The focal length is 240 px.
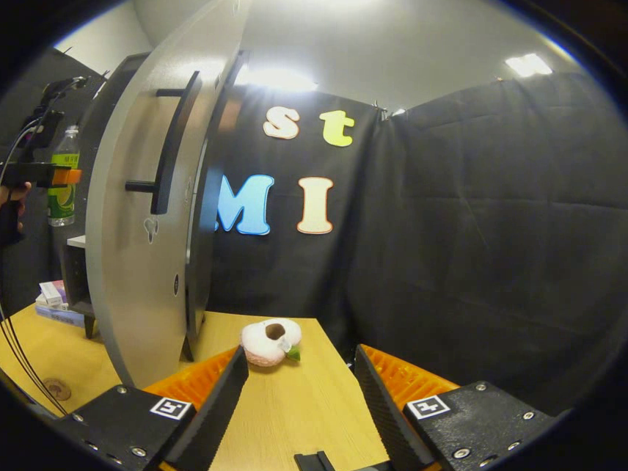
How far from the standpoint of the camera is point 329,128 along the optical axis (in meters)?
1.054

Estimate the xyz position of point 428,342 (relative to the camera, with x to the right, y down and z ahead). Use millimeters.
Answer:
(374, 383, 613)

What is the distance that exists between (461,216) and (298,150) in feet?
2.448

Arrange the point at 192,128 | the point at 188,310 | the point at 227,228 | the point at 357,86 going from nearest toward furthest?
the point at 192,128
the point at 188,310
the point at 227,228
the point at 357,86

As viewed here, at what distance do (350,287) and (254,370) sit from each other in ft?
2.049

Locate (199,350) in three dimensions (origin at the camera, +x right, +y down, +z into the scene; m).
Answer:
(-0.308, 0.351, 0.507)

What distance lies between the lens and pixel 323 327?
1.019 meters

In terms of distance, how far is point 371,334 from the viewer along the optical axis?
836 millimetres

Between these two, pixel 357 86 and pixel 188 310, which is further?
pixel 357 86

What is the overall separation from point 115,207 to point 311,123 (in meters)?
1.100

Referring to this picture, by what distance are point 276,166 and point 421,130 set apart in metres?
0.660

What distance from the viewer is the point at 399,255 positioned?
2.730 ft

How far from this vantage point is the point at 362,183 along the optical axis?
1.055 m

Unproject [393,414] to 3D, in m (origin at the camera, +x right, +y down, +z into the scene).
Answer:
(0.033, 0.079, 0.063)

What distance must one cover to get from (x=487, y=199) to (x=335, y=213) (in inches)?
25.00

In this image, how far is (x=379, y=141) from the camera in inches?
41.49

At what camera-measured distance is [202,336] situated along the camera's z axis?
0.580 meters

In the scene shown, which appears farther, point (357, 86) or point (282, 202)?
point (357, 86)

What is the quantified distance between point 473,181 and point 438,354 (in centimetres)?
62.4

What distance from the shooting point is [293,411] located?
35.4 centimetres

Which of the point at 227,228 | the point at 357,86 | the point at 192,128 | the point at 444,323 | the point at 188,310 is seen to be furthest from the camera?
the point at 357,86

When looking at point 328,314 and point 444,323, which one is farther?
point 328,314

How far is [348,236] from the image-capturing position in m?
1.039
